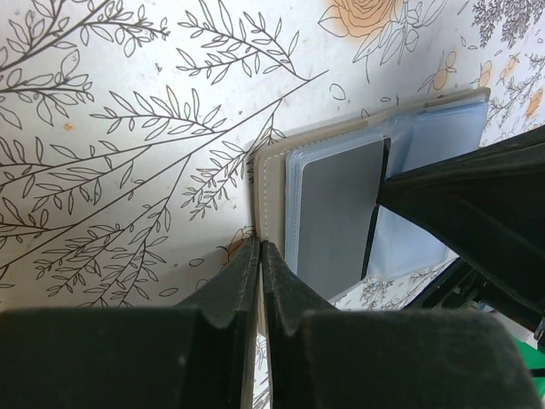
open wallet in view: yes
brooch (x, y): no brooch visible
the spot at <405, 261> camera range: 9 inches
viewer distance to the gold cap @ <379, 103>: not found
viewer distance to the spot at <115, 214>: 4 inches
